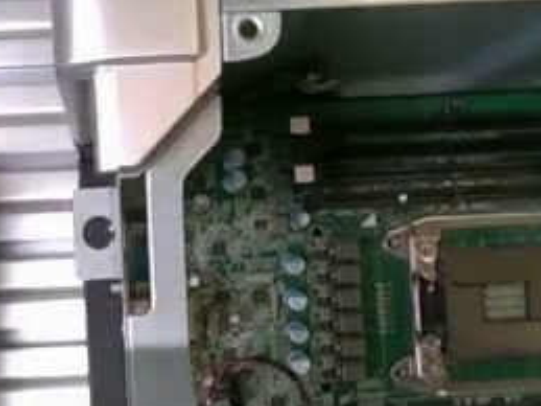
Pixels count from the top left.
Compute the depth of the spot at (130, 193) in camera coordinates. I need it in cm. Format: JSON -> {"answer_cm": 21.7}
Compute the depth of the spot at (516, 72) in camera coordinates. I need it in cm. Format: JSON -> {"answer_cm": 35.7}
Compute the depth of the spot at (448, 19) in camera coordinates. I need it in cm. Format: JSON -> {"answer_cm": 25.1}
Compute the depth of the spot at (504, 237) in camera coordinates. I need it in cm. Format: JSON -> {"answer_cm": 37.8}
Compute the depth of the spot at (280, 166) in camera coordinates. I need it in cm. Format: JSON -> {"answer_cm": 36.2}
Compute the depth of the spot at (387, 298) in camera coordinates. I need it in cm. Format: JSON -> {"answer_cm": 36.7}
